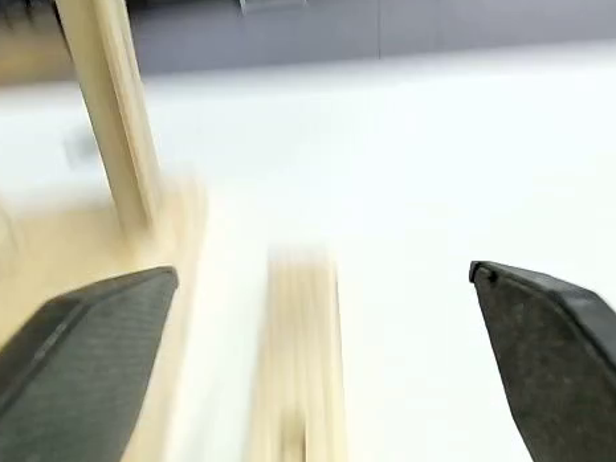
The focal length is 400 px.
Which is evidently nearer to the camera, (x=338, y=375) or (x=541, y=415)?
(x=541, y=415)

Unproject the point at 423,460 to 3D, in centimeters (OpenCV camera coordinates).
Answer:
(4.3, 8.6, 15.0)

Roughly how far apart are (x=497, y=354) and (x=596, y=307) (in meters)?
0.029

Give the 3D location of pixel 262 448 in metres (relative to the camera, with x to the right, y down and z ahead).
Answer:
(-0.018, 0.087, 0.164)

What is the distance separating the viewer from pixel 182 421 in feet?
0.600

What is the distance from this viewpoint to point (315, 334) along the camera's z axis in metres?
0.195

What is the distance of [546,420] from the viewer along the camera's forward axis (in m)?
0.068

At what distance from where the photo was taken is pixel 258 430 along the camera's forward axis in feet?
0.552

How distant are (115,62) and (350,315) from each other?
0.158m

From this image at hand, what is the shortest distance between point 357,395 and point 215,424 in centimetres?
6.2

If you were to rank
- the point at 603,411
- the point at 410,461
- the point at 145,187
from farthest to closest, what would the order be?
the point at 145,187 > the point at 410,461 > the point at 603,411

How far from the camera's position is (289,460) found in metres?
0.159

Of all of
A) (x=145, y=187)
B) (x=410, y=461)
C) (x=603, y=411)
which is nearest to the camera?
(x=603, y=411)

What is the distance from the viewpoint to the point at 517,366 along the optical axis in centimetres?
7.8

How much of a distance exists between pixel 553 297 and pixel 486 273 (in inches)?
0.90

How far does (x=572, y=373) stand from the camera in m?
0.060

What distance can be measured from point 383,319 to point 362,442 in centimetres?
5.4

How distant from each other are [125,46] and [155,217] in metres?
0.097

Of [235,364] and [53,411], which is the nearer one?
[53,411]

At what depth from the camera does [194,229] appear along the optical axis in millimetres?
258

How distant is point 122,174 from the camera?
217 millimetres

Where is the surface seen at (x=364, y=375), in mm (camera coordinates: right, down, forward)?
(25, 63, 176)
